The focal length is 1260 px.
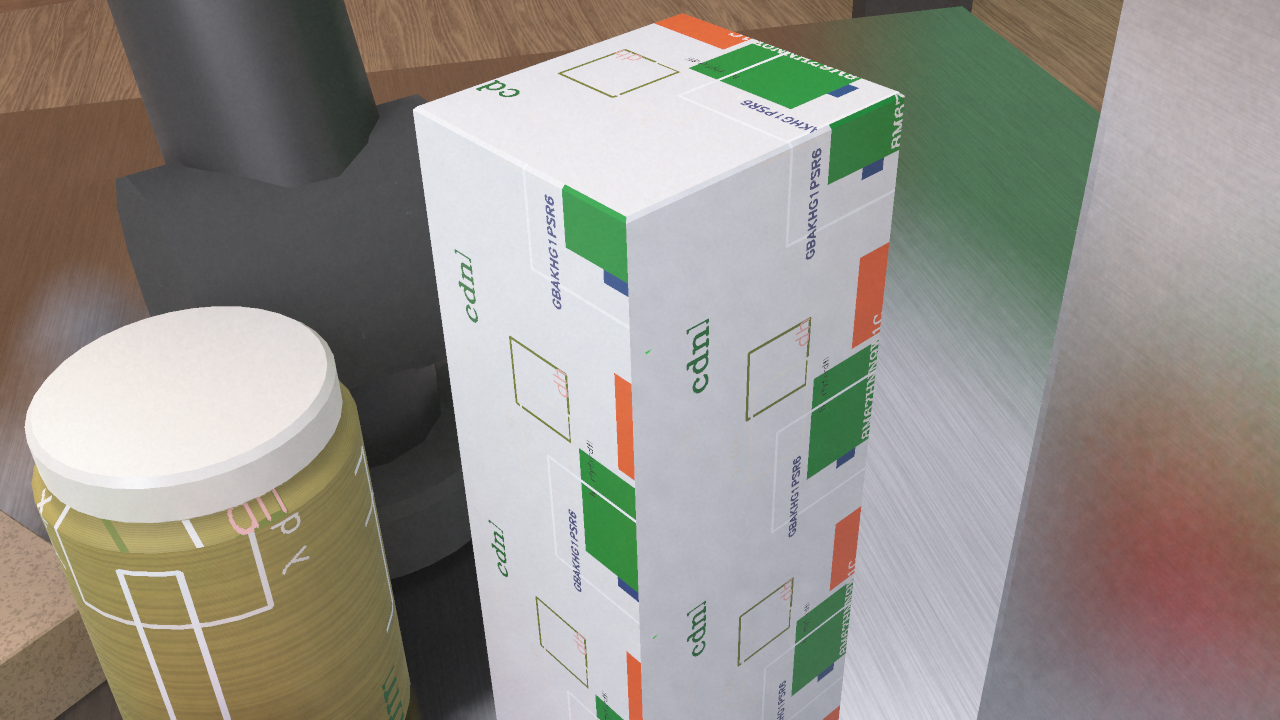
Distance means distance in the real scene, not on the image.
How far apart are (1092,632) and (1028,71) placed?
694mm

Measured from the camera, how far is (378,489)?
45.1 centimetres

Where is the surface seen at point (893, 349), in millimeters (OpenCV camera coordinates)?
(116, -5, 574)

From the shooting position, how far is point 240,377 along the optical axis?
1.098 ft

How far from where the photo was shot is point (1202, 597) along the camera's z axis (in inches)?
6.83

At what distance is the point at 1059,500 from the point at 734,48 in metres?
0.129

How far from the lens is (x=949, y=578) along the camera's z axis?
45.7 cm

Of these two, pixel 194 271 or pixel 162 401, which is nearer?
pixel 162 401

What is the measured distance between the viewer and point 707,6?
2.733 metres

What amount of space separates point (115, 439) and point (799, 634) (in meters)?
0.182

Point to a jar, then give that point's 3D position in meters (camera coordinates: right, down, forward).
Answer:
(219, 521), at (-0.105, 0.040, 0.313)

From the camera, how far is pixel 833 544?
1.059 ft

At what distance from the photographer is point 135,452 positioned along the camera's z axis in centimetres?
31.0

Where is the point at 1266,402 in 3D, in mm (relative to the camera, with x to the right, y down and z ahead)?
(77, 5, 154)

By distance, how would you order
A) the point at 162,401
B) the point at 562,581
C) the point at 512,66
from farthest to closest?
the point at 512,66, the point at 162,401, the point at 562,581

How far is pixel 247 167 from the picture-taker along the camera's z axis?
15.84 inches

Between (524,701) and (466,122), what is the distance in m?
0.172

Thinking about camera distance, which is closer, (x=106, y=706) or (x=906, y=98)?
(x=106, y=706)
